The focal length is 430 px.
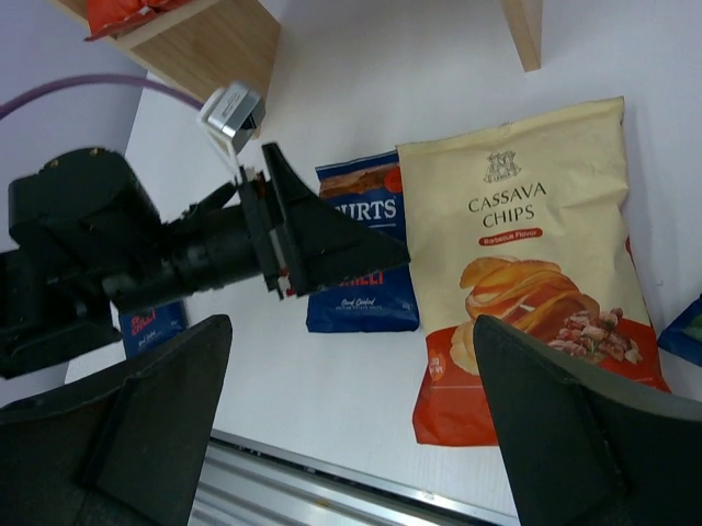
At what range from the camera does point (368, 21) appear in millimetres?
564

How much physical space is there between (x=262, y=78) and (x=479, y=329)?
1.974 ft

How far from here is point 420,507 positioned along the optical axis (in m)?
0.377

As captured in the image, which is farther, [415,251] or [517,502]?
[415,251]

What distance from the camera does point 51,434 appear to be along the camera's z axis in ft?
0.203

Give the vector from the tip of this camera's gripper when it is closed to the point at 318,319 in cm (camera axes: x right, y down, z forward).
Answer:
(-3.8, 3.7, 31.7)

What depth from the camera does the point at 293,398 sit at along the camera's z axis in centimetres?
47.4

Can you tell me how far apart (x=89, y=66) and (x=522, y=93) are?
0.825 metres

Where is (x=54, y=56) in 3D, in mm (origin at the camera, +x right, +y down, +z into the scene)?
(-550, -386, 775)

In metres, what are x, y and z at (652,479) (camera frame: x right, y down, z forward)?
(0.043, 0.030, 0.061)

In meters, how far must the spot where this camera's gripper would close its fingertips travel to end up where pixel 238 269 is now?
0.162

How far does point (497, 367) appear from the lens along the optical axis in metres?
0.125

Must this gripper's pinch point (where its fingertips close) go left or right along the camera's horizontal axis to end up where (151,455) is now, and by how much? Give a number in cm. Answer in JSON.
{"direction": "left", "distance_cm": 4.2}

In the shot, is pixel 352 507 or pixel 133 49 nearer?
pixel 352 507

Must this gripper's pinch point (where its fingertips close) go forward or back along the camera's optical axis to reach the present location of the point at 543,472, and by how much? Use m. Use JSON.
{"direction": "back", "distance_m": 0.054}

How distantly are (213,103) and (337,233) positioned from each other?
125mm

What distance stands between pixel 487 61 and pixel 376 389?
0.358m

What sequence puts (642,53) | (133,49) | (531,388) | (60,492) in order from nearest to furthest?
(60,492), (531,388), (642,53), (133,49)

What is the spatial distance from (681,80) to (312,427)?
0.459 meters

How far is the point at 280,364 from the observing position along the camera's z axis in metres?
0.496

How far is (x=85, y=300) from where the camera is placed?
10.74 inches

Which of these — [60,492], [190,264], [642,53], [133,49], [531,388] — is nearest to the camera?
[60,492]

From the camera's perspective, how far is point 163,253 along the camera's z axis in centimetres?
27.6

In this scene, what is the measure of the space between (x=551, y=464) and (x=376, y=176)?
0.390 metres

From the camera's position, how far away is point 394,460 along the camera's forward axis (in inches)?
15.55

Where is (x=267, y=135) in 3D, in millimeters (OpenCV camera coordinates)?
(-127, -190, 616)

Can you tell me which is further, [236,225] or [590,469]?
[236,225]
